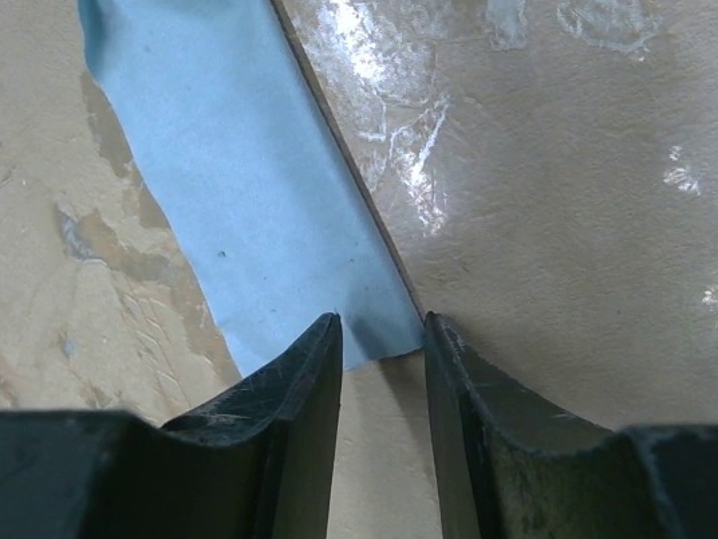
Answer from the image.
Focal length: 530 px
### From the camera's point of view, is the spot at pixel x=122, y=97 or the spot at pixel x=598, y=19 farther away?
The spot at pixel x=122, y=97.

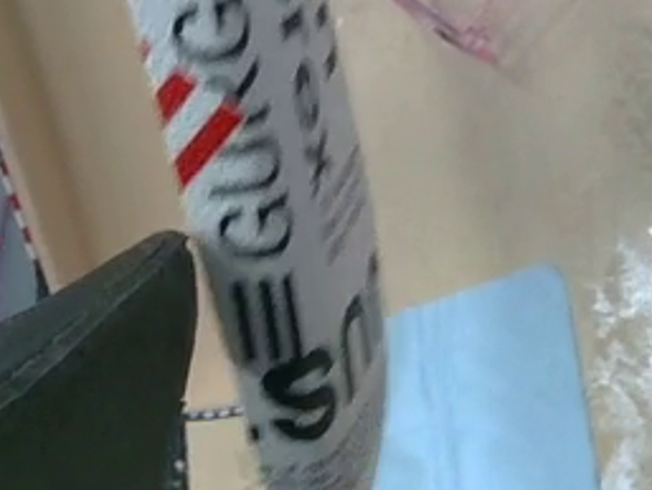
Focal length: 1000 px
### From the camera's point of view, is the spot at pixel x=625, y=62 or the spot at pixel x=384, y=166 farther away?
The spot at pixel x=384, y=166.

